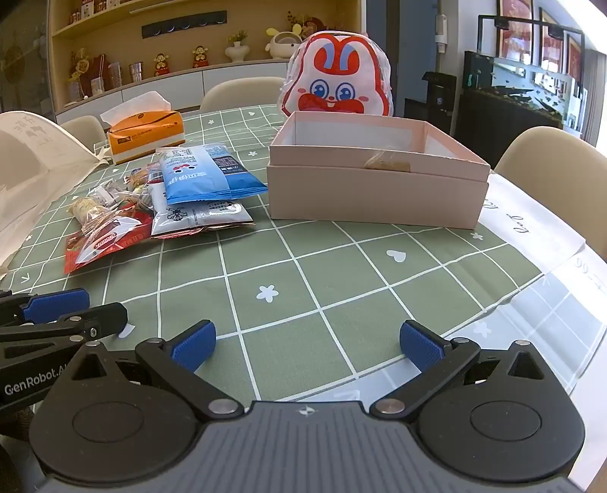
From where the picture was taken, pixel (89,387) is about 4.9 cm away.
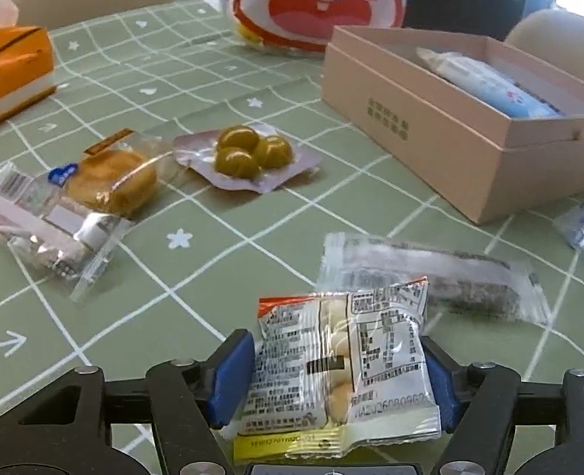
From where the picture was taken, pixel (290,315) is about 14.5 cm away.
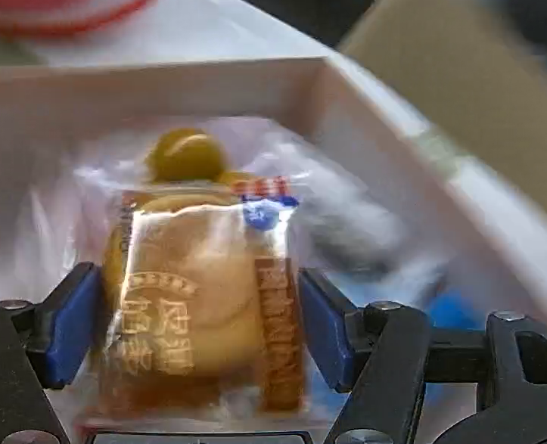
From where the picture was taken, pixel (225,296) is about 13.9 cm away.
